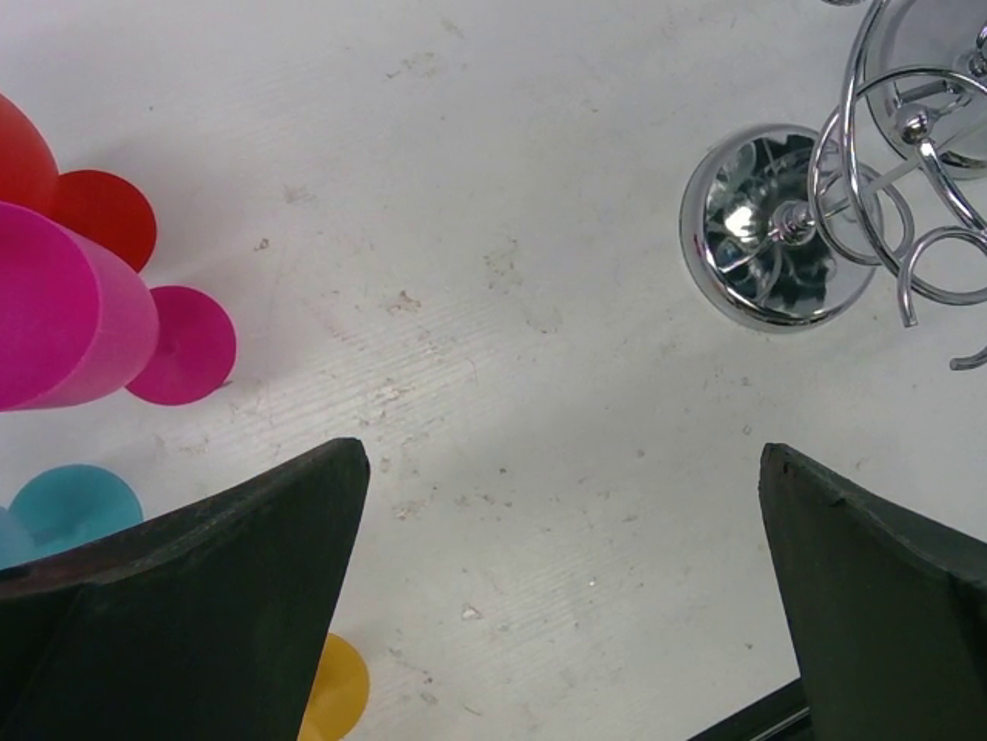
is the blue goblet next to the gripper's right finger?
No, the blue one is by the left finger, at the left edge of the view.

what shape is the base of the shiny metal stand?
It's round, like a shallow disc.

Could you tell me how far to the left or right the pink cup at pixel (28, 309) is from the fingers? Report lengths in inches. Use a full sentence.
The lateral shift required before the jaws line up with the pink cup at pixel (28, 309) is 8.4in to the left.

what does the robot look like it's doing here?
It seems to be handling the colorful stemmed cups and the metal rack on a white table, though the gripper is open and empty right now.

